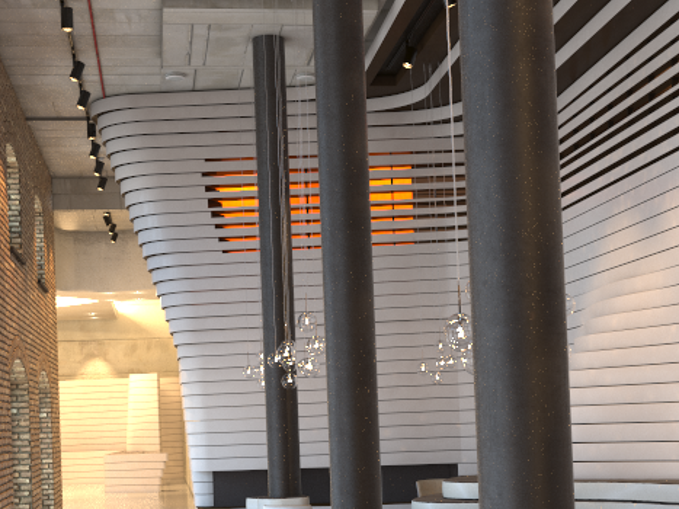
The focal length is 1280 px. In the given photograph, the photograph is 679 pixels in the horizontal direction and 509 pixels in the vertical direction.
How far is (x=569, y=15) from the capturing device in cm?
1330

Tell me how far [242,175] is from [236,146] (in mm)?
1453

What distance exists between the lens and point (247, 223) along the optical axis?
58.8 feet

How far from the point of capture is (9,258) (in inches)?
637

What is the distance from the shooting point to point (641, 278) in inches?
497

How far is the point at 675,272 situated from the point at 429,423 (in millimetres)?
6183

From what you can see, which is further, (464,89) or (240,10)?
(240,10)

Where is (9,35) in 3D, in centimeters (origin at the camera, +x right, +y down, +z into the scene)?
(-381, -251, 1514)

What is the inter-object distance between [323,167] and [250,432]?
888 centimetres

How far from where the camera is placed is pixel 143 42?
15.6 m

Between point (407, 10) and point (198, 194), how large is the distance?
4.95 m

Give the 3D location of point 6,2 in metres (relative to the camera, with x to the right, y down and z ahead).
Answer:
(-3.54, -2.66, 13.98)

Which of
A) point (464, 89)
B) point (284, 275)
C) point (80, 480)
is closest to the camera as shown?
point (464, 89)

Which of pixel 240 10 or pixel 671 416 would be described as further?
pixel 240 10

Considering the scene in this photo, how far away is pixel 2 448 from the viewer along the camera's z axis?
47.2 feet

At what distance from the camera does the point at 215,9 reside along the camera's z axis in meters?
14.0

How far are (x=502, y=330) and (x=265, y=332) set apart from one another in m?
9.86

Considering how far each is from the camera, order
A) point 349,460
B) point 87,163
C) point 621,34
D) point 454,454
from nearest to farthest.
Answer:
point 349,460 → point 621,34 → point 454,454 → point 87,163

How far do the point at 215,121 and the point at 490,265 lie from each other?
13248 millimetres

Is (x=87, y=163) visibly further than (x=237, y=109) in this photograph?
Yes

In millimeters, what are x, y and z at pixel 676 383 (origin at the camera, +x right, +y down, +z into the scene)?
(3090, 1180, 11657)

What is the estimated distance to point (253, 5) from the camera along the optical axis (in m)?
14.1

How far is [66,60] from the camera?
1621 cm
